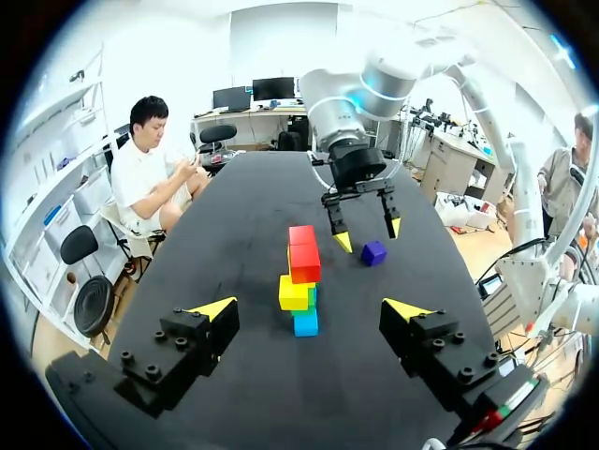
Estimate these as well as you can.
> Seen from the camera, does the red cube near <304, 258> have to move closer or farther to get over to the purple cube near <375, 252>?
farther
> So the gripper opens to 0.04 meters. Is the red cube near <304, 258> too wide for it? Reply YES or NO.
NO
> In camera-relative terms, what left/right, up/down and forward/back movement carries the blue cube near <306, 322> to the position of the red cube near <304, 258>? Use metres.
left by 0.001, then up by 0.090, then back by 0.032
